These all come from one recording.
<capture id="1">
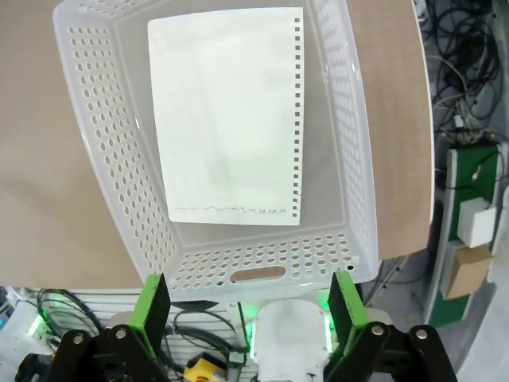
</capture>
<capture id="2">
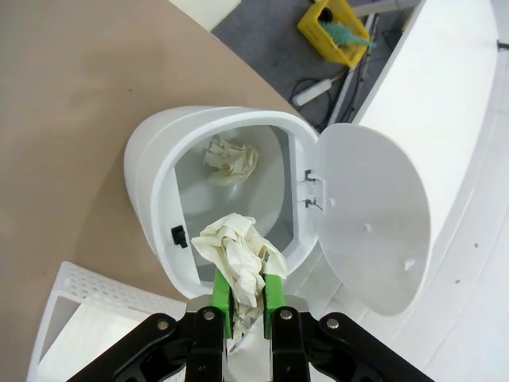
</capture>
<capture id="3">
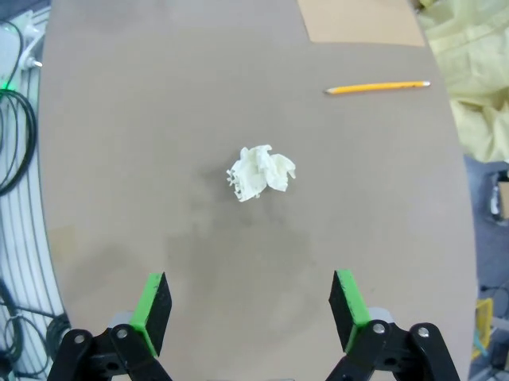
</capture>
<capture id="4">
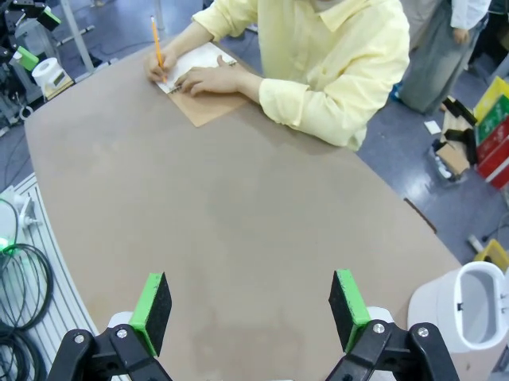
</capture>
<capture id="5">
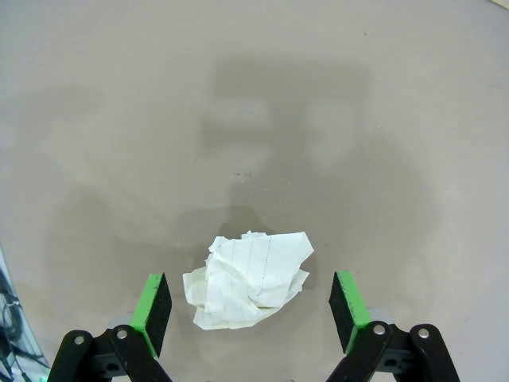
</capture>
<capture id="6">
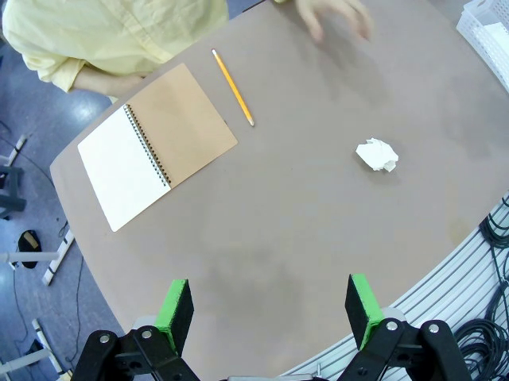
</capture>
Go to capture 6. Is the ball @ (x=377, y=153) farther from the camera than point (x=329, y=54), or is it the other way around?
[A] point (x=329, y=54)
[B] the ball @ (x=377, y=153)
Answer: A
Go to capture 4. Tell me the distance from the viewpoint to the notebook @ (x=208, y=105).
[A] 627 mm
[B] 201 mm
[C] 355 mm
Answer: A
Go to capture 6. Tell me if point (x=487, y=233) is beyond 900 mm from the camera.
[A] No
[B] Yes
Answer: A
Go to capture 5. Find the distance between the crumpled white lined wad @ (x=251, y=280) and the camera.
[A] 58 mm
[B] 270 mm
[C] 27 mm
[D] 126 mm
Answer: D
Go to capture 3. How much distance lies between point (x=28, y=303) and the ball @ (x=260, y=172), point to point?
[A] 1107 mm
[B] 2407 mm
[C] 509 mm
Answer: C
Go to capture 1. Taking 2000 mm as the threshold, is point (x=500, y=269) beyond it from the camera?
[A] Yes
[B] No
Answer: B
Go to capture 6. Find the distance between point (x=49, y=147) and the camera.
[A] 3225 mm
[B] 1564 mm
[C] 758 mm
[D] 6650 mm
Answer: B
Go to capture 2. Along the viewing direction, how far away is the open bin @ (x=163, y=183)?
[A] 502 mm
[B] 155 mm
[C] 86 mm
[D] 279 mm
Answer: B
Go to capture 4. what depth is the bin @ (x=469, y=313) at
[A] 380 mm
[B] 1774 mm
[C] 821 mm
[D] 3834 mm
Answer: A
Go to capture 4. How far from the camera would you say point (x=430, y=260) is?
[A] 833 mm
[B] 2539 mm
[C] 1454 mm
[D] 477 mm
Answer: D
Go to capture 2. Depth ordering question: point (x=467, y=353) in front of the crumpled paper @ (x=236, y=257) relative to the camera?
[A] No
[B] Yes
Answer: A
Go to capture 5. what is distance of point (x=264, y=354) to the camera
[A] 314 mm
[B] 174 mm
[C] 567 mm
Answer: B
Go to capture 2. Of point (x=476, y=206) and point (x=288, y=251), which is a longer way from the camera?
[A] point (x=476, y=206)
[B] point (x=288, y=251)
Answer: A
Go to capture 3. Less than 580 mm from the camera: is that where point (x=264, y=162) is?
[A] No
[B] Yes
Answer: B
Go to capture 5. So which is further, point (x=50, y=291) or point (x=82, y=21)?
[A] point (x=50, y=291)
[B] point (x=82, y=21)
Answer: A
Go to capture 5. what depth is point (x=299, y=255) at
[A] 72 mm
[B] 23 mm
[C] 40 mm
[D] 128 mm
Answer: D
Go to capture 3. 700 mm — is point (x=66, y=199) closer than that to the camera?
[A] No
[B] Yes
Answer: B
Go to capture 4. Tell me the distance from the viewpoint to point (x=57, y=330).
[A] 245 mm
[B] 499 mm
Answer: B
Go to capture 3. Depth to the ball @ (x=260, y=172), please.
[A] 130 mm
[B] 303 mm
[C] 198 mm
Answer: B
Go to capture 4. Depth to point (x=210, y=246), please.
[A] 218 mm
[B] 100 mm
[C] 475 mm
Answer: C
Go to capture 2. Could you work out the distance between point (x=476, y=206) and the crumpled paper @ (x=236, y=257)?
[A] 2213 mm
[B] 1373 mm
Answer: B
